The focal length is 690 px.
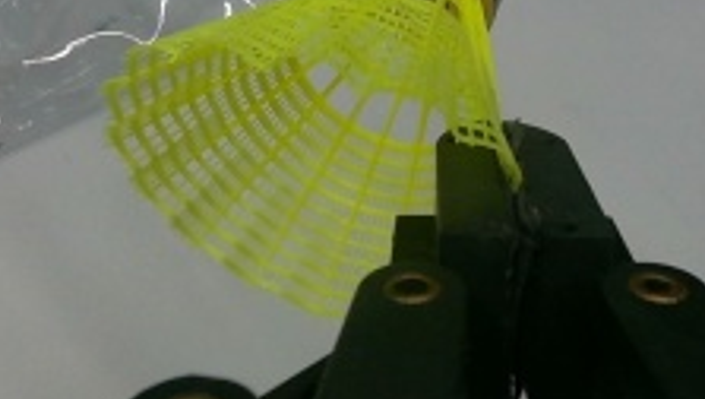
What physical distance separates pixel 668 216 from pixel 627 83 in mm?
63

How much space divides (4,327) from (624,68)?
0.808 feet

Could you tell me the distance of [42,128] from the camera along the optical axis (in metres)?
0.262

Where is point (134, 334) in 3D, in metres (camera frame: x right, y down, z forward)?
(-0.066, 0.040, 0.225)

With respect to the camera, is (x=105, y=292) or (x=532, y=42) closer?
(x=105, y=292)

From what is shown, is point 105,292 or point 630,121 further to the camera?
point 630,121

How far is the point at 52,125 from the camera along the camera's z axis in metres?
0.263

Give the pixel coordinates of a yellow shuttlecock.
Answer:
(324, 125)

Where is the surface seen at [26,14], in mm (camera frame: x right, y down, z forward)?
(-130, -76, 290)

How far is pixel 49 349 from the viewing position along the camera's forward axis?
0.729 ft

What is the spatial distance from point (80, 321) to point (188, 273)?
0.034 m

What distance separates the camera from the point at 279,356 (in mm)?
221

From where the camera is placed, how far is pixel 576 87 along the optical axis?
0.902 feet

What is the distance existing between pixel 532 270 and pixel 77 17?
0.269 m

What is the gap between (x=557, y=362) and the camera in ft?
0.230

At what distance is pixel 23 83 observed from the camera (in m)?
0.272

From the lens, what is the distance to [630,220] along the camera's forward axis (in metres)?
0.244

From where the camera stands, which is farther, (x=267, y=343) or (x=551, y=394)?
(x=267, y=343)
